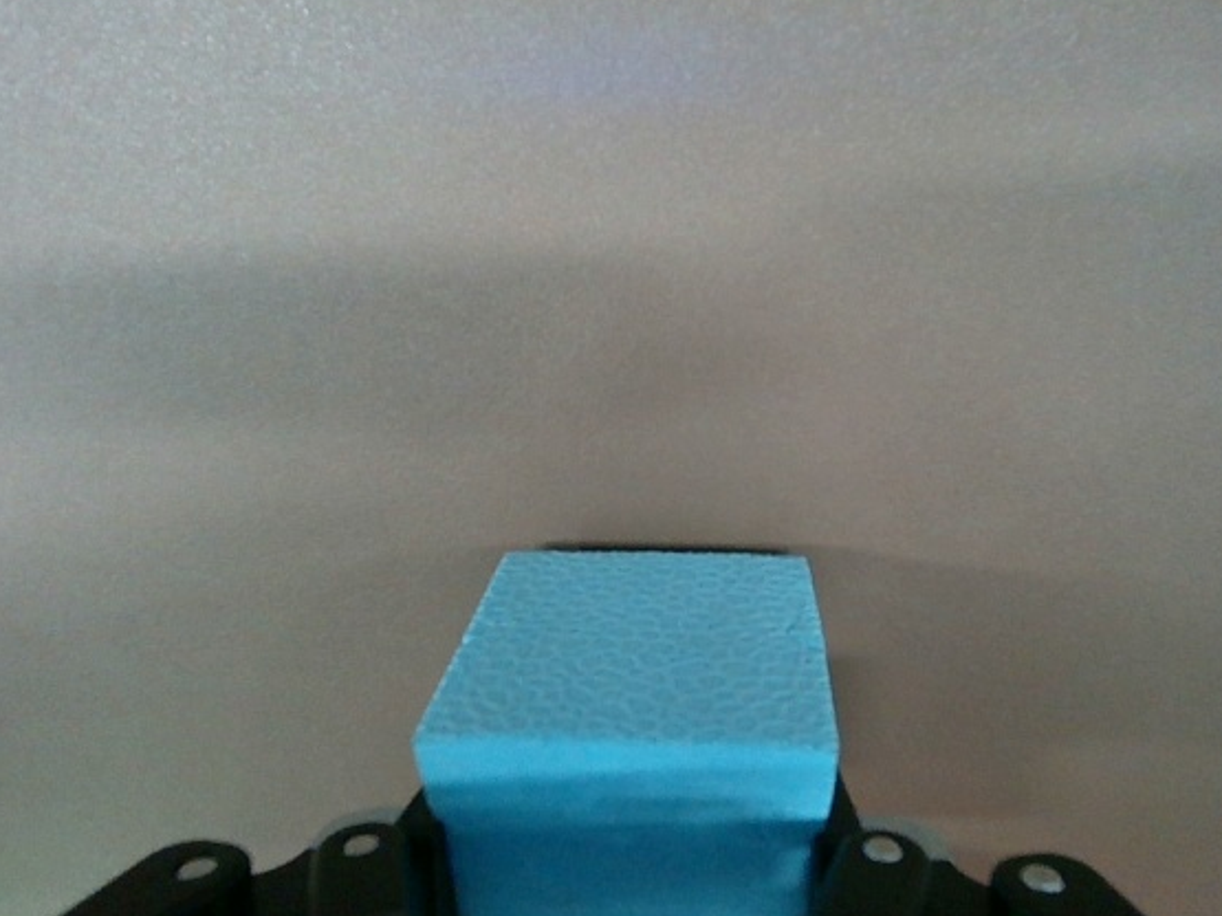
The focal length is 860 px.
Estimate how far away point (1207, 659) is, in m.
0.176
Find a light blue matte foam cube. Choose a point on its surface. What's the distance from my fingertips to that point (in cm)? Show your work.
Where the fingertips would meet: pixel (644, 796), depth ≈ 16.4 cm
Light blue matte foam cube: pixel (626, 745), depth ≈ 11.2 cm
Ahead = object depth - fingertip depth = 11.2 - 16.4 = -5.2 cm
Right of the fingertips ≈ 0.1 cm
Down from the fingertips ≈ -2.7 cm
Total distance = √(ahead² + right² + down²) = √((-5.2)² + 0.1² + (-2.7)²) = 5.9 cm
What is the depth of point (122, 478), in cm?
17.3
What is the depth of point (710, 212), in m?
0.147
